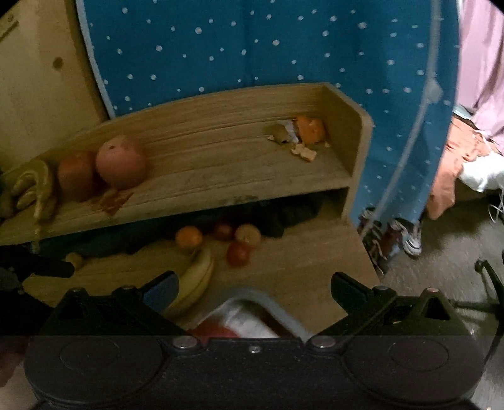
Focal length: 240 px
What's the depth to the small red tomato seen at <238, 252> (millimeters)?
254 millimeters
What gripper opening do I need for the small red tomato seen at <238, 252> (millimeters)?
25 millimeters
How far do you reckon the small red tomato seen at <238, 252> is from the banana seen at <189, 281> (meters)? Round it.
0.06 meters
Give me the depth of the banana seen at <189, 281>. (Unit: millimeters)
222 millimeters
